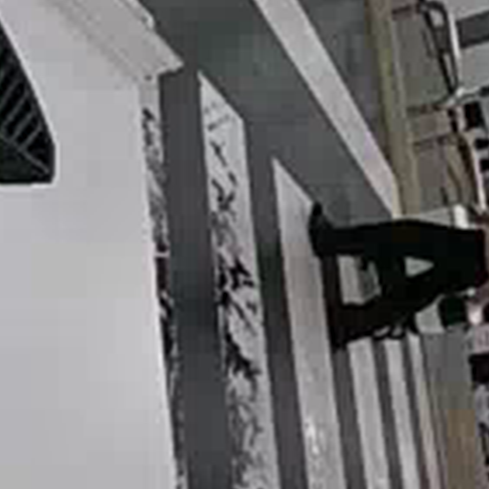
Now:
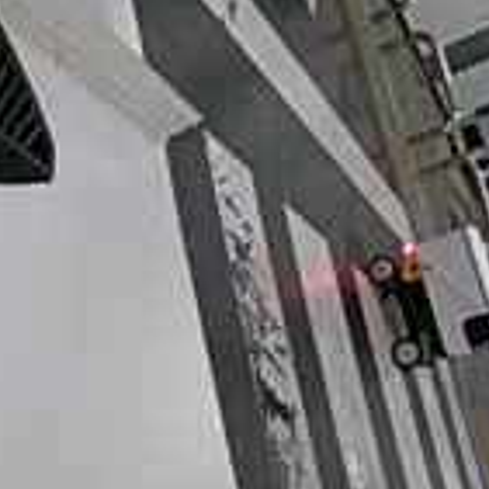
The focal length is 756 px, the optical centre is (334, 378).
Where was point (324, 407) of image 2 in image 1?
[288, 368]
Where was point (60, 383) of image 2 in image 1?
out of view
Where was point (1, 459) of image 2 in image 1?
out of view
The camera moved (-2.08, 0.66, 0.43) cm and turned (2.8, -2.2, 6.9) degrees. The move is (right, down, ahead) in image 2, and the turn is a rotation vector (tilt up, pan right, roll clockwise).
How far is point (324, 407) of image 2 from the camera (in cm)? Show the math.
Same point in image 1: (288, 368)
Lens distortion: small
With the camera's turn undone = (288, 368) rotated by (-2.8, 2.2, -6.9) degrees = (318, 409)
Shift in x = 318 − 324 = -6 px, too small to triangulate
Estimated depth ≈ 323.9 cm
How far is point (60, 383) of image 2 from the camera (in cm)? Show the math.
Same point in image 1: out of view, so can't triangulate
Estimated depth ≈ 46.3 cm
